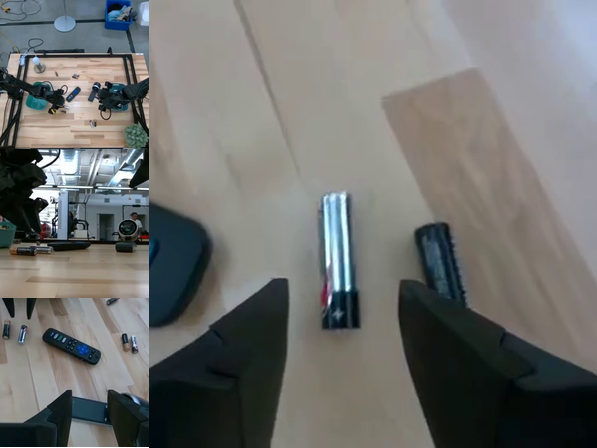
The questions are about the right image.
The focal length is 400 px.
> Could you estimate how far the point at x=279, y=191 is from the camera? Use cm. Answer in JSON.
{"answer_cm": 15.9}
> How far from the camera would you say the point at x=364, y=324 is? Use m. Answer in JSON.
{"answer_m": 0.150}
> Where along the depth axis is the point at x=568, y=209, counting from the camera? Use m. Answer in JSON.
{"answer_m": 0.172}
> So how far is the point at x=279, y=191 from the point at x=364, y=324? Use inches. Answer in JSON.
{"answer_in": 2.4}
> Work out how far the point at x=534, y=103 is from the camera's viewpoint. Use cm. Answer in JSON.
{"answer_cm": 18.4}
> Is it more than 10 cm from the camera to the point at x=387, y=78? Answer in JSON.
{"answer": true}
